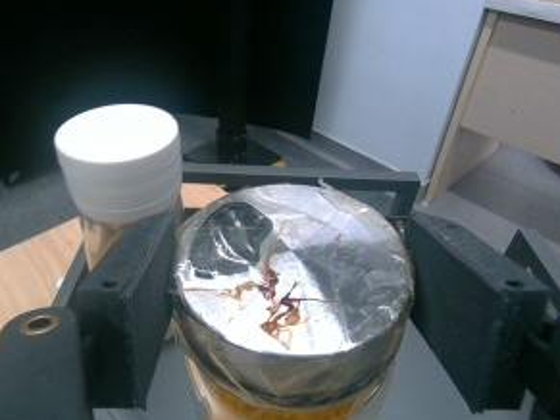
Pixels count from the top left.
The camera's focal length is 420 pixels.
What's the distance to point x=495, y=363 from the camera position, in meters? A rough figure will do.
0.07 m
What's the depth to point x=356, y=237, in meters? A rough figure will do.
0.09 m
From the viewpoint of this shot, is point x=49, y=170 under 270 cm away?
yes
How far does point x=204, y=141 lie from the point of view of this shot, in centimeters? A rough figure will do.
184 cm
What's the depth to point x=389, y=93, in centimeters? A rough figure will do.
187 cm
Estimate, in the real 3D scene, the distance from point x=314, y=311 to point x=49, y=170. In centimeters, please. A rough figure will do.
183 cm
